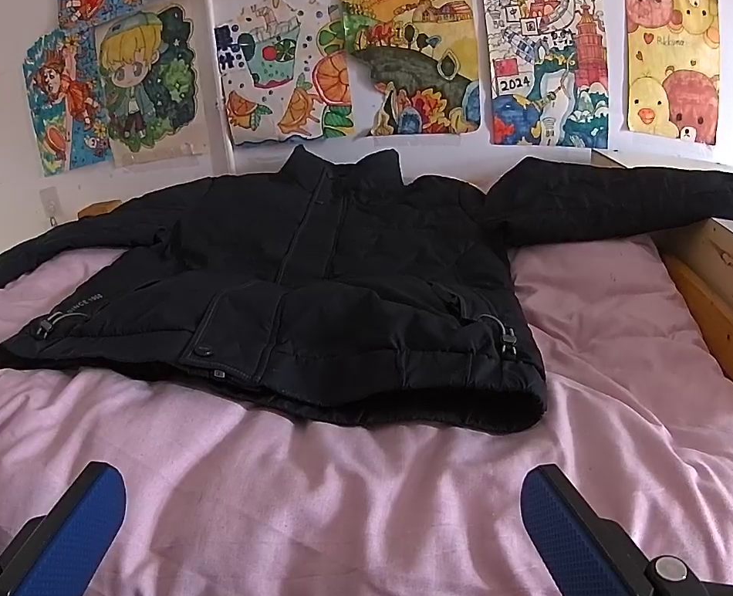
The z-distance from the camera to point (391,523) is 22 cm.
Of the pair point (197,401) and point (210,174), the one farther out is point (210,174).
Of point (271,148) and point (406,336), nearest the camera position is point (406,336).
Going straight from point (197,401) to point (500,111) covers 83 cm.
Point (89,397) and point (271,148) are 76 cm apart.
The camera is separated from point (89,397) by 30 cm.
Point (391,523) lies at a distance from point (210,174) of about 94 cm.
From the lens, point (500,111) is about 88 cm away.
